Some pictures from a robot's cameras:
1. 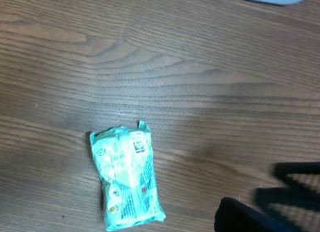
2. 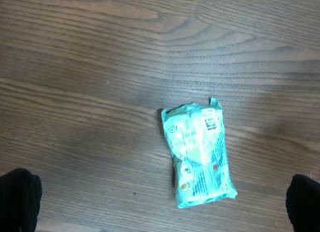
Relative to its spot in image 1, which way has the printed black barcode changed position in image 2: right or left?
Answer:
right
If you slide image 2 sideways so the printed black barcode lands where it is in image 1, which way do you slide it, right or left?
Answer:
left
